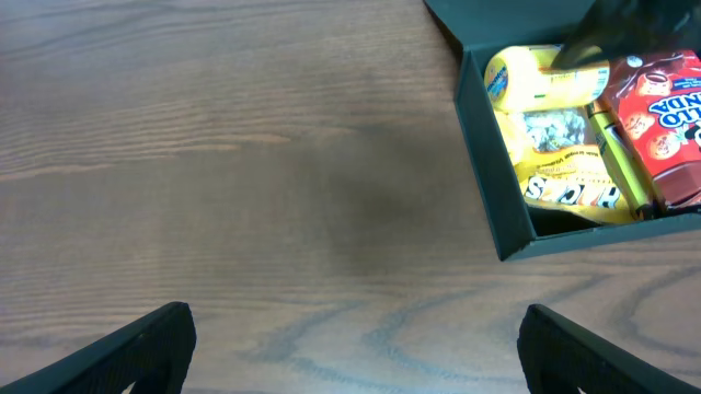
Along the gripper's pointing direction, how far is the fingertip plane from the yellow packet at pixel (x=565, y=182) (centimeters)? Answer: ~21.0 centimeters
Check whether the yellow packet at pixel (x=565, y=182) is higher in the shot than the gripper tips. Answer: yes
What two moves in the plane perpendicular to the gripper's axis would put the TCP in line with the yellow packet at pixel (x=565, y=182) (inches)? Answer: right by 7.2 inches; down by 2.0 inches
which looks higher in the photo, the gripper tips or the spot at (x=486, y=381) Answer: the gripper tips
